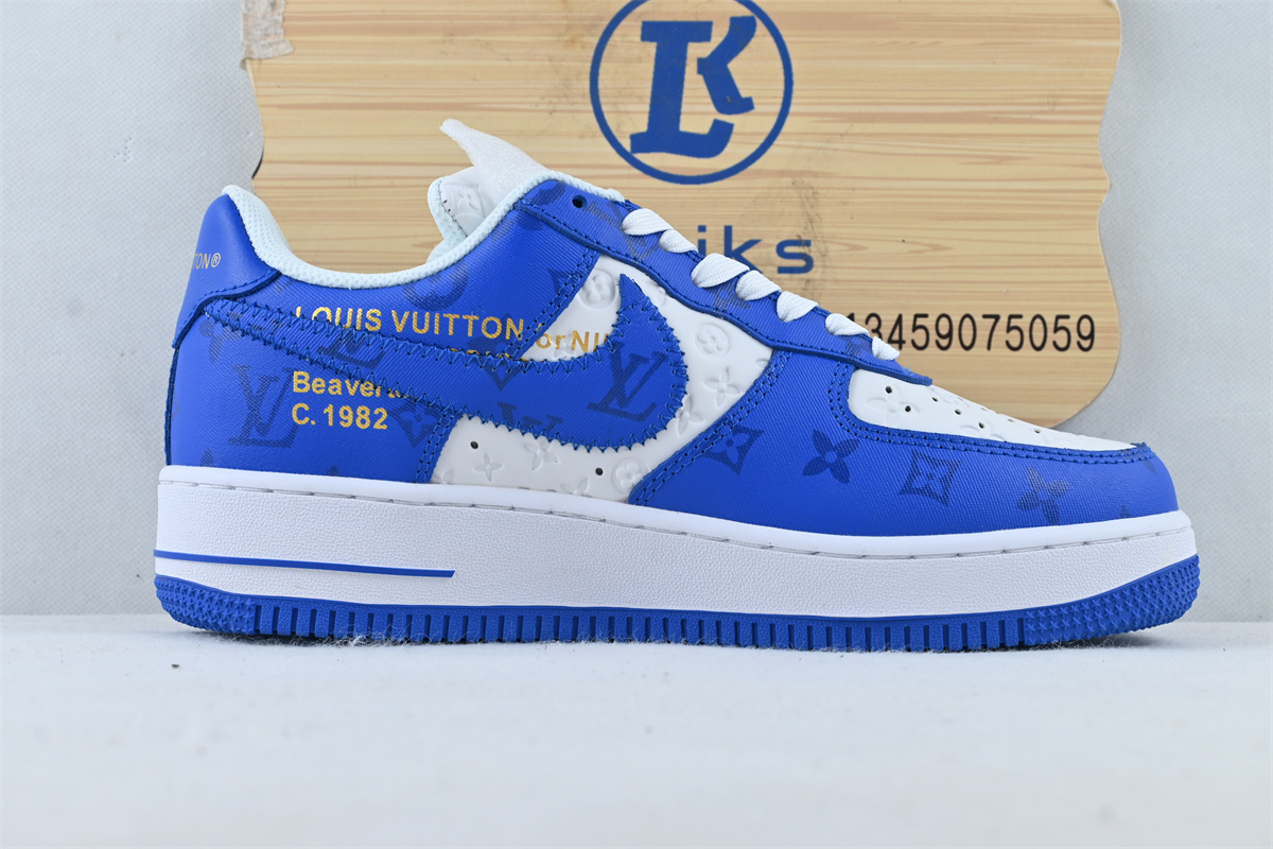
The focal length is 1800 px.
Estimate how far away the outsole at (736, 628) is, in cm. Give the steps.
Edges: (172, 615), (1189, 602)
Real size: about 29.4 cm
Size in pixels = sqrt((1189 - 172)^2 + (615 - 602)^2) = 1017 px
Distance from the camera = focal length * real size / size in pixels = 1800 * 29.4 / 1017 = 52.0 cm
